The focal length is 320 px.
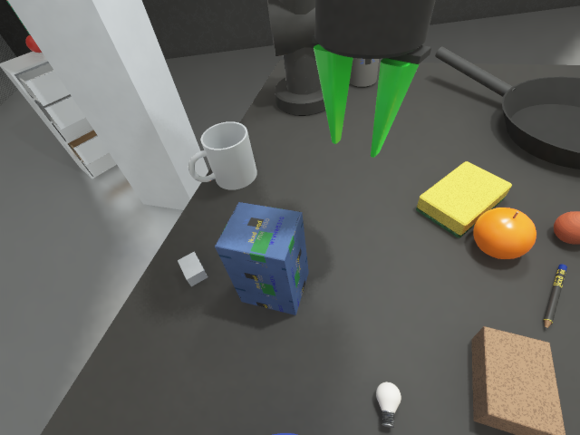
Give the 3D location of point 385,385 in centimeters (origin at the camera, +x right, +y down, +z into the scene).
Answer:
(9.5, 16.8, 31.6)

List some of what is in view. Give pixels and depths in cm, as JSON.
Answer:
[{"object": "box", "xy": [515, 384], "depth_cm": 29.0}, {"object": "mug", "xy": [229, 160], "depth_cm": 50.7}, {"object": "bulb", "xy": [388, 402], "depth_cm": 30.6}]

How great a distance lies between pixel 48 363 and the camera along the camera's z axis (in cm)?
115.8

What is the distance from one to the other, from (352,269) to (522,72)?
2.146 ft

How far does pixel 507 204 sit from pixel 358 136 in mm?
277

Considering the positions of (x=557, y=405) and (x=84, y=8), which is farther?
(x=84, y=8)

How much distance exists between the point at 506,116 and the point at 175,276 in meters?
0.60

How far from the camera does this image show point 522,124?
0.58 meters

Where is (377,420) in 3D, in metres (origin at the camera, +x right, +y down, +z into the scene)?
(0.087, 0.202, 0.315)

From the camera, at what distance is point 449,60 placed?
2.140 feet

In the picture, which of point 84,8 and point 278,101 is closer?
point 278,101

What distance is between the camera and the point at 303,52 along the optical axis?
607mm

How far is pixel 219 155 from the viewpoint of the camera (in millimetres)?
497

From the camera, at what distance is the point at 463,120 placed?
0.61m

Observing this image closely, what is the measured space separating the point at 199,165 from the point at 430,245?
4.295 ft

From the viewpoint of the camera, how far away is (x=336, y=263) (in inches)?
17.21

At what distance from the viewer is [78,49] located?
1.03 meters

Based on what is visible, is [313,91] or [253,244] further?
[313,91]
